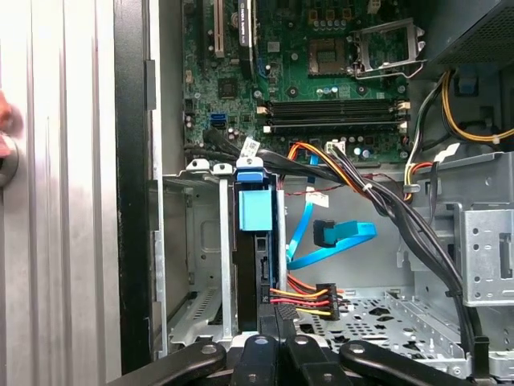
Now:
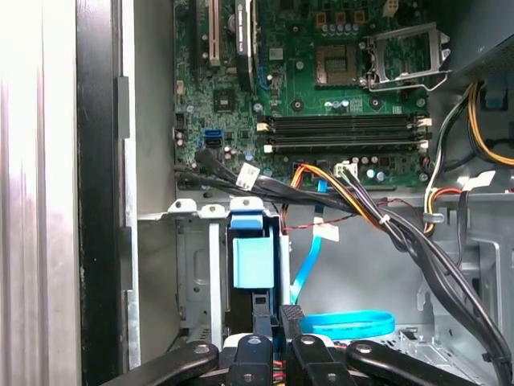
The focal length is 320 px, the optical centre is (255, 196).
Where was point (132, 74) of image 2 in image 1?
[158, 58]
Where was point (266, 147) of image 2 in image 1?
[265, 128]
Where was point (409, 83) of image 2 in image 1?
[390, 71]
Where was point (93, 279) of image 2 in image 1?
[128, 220]
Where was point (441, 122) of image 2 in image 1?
[419, 106]
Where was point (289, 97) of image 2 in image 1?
[285, 85]
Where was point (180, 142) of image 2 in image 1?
[189, 125]
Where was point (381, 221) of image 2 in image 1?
[364, 188]
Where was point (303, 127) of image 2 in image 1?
[298, 111]
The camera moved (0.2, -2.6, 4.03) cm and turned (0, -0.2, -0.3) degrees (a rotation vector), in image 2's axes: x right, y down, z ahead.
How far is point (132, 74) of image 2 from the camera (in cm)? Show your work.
Same point in image 1: (158, 58)
Lens distortion: small
With the camera's turn undone = (158, 58) rotated by (0, 0.2, 0.3) degrees = (160, 58)
Disparity in x = 160 - 132 = 28 px
Pixels from centre = 160 - 255 = -95 px
Depth = (focal length × move right - pixels from centre × move ahead) / disparity = (320 × 0.2 - (-95) × 4.03) / 28 = (64 - (-382.85)) / 28 = 446.85 / 28 = 16.0 cm
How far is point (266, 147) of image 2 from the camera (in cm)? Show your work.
Same point in image 1: (265, 128)
Lens distortion: small
With the camera's turn undone = (265, 128) rotated by (0, 0.2, 0.3) degrees = (266, 128)
Disparity in y = 128 - 147 = -19 px
Pixels from centre = 128 - 196 = -68 px
Depth = (focal length × move down - pixels from centre × move ahead) / disparity = (320 × (-2.6) - (-68) × 4.03) / (-19) = (-832 - (-274.04)) / (-19) = -557.96 / (-19) = 29.4 cm
